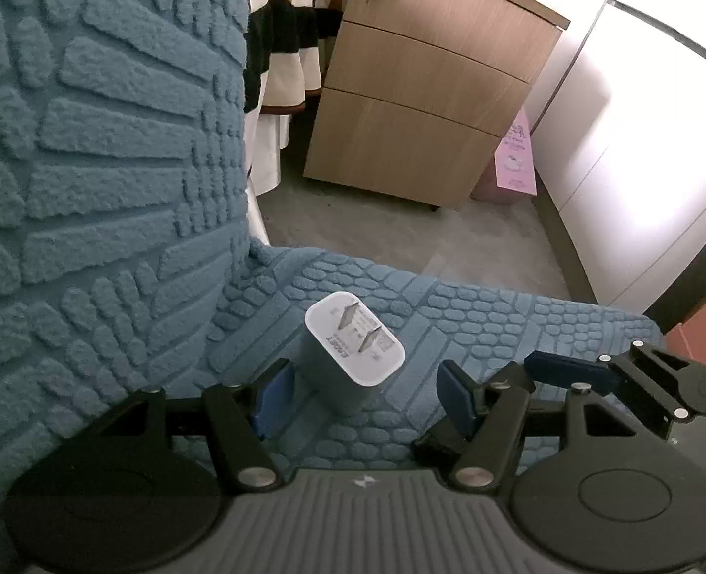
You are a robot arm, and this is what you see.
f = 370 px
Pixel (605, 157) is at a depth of 77 cm.
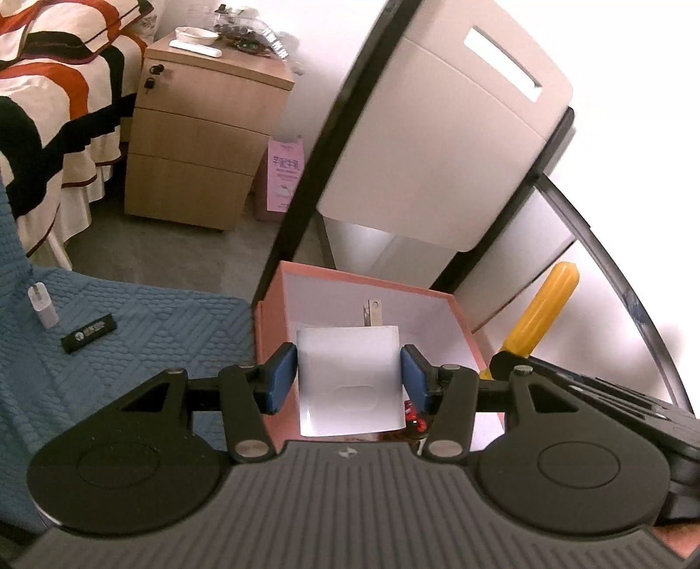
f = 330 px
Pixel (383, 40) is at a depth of 26 cm.
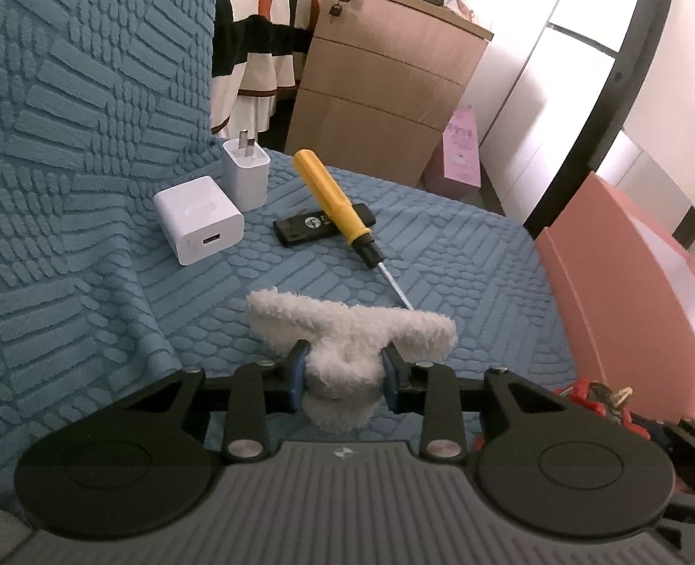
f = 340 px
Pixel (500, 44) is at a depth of 91 cm.
